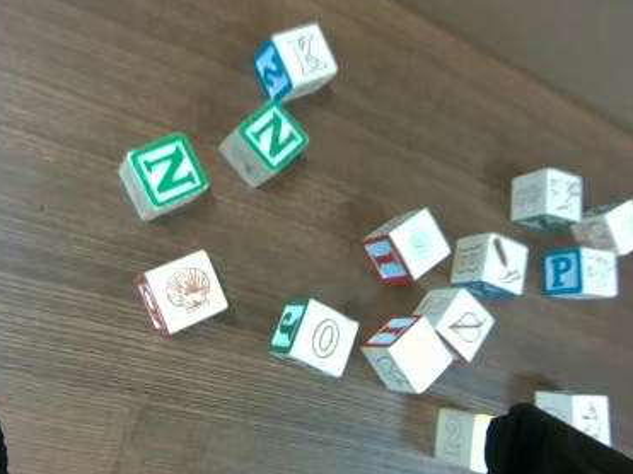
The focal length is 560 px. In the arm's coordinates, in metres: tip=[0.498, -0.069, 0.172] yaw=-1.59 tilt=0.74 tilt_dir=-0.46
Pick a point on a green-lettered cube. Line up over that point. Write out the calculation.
Green-lettered cube: pixel (164, 179)
Where the gripper would land: (113, 380)
Gap right in the image: about 0.014 m
Gap up in the image: about 0.090 m
Image right, in the arm's axes = (cos(yaw), sin(yaw)) = (cos(-1.59), sin(-1.59)) = (-0.019, -1.000)
Image up, in the arm's axes = (-sin(yaw), cos(yaw)) = (1.000, -0.019)
Move = gap right * image right + gap up * image up = 0.014 * (-0.019, -1.000) + 0.090 * (1.000, -0.019) = (0.090, -0.016) m
Target = tip + move = (0.498, -0.069) + (0.090, -0.016) = (0.588, -0.085) m
Length of the move = sqrt(0.090^2 + (-0.016)^2) = 0.091 m
Lined up to begin with (within 0.02 m)? 0.091 >= 0.02, so no
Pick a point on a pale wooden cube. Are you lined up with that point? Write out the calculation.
Pale wooden cube: pixel (180, 289)
Where the gripper would land: (113, 380)
Gap right in the image: about 0.023 m
Gap up in the image: about 0.040 m
Image right, in the arm's axes = (cos(yaw), sin(yaw)) = (cos(-1.59), sin(-1.59)) = (-0.019, -1.000)
Image up, in the arm's axes = (-sin(yaw), cos(yaw)) = (1.000, -0.019)
Move = gap right * image right + gap up * image up = 0.023 * (-0.019, -1.000) + 0.040 * (1.000, -0.019) = (0.040, -0.024) m
Target = tip + move = (0.498, -0.069) + (0.040, -0.024) = (0.538, -0.093) m
Length of the move = sqrt(0.040^2 + (-0.024)^2) = 0.047 m
Lined up (within 0.02 m)? 0.047 >= 0.02, so no
